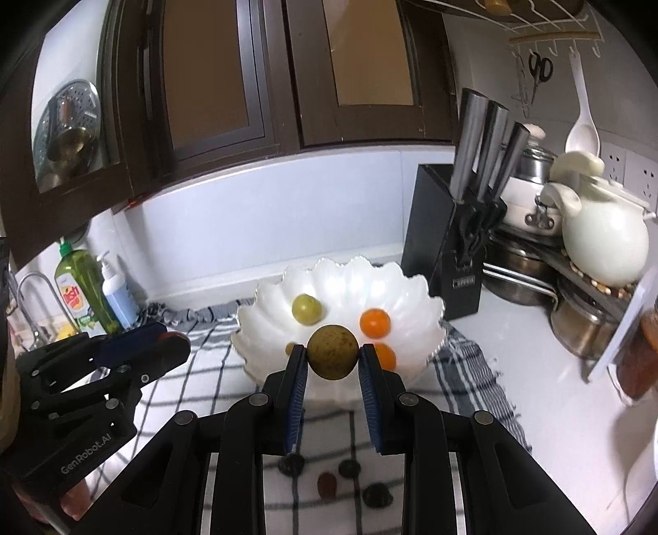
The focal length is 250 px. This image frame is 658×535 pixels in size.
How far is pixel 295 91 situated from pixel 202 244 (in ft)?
1.136

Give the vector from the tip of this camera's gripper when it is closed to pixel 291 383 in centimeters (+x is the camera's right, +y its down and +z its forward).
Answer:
(-1.6, -0.1, -4.5)

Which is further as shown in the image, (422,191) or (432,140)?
(432,140)

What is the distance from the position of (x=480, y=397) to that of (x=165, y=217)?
1.910 feet

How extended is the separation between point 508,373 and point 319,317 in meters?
0.294

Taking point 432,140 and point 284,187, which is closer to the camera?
point 284,187

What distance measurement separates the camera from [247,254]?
0.467 m

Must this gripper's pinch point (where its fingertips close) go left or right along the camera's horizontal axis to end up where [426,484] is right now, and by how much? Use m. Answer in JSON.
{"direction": "right", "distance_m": 0.020}

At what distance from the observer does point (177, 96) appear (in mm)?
386

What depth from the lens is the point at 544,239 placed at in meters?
0.300

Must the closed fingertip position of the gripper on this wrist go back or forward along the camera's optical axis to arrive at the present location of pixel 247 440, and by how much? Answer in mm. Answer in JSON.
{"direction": "back", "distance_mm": 74}

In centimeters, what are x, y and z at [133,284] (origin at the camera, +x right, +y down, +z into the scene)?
(-45.3, 0.2, 44.4)

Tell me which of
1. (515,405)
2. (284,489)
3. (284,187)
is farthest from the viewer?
(284,187)

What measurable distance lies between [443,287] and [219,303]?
0.416m

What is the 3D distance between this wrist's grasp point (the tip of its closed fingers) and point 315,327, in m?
0.266

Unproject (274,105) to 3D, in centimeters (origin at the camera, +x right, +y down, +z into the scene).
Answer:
(-11.2, -33.9, 39.1)

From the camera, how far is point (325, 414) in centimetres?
27.0

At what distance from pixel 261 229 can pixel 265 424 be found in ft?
1.374

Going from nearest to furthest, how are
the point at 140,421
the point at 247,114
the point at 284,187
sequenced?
the point at 140,421 < the point at 284,187 < the point at 247,114

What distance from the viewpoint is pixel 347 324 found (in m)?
0.392

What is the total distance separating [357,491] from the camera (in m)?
0.184

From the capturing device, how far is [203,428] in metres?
0.063

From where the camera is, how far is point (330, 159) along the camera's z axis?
0.400 m

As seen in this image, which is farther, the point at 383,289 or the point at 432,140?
the point at 432,140

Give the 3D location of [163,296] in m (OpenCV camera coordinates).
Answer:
(-0.368, 0.030, 0.463)

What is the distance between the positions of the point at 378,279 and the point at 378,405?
353mm

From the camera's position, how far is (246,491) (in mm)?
39
